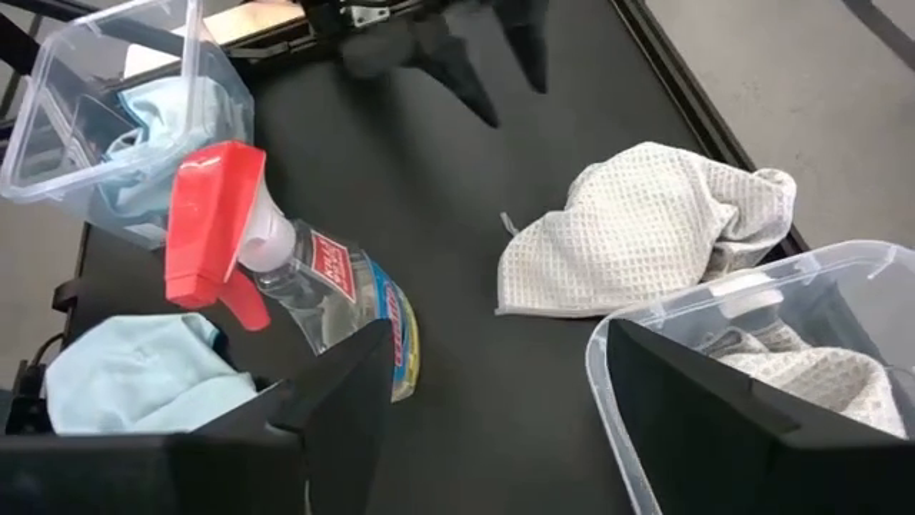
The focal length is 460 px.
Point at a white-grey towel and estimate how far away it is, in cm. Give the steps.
Pixel: (672, 219)
Edges: (499, 270), (788, 174)
Apparent size = √((788 - 499)² + (270 - 174)²) = 305 px
Real size ≈ 25.2 cm
Distance from the camera = focal length × real size / apparent size = 460 × 25.2 / 305 = 38.0 cm
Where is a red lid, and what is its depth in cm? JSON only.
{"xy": [218, 179], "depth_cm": 20.2}
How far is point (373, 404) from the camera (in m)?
0.086
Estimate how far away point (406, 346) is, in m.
0.385
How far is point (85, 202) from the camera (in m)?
0.435
